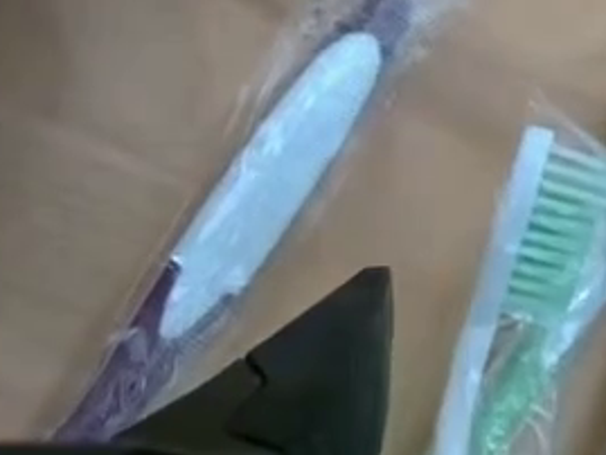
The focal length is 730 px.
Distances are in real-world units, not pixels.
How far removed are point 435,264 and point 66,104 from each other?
70 mm

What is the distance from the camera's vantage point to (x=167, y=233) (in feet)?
0.438

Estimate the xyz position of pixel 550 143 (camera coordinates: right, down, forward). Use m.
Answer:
(0.045, -0.015, 0.127)

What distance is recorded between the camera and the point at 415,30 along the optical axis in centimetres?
12.6

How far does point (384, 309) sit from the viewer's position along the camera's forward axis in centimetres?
9.3

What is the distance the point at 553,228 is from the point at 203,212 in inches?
2.42

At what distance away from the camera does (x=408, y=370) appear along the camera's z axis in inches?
5.41

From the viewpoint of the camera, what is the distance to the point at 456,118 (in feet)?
0.423

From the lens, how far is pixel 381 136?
5.10 inches

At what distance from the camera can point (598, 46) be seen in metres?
0.126

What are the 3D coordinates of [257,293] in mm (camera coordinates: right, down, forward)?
(-7, 12, 135)

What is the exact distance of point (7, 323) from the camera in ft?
0.447

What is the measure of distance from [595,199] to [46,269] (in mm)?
97

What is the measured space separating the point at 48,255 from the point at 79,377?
0.87 inches

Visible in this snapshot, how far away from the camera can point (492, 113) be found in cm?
12.9

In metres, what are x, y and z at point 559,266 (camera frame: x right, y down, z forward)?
(0.046, 0.007, 0.126)

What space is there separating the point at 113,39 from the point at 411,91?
0.051 meters
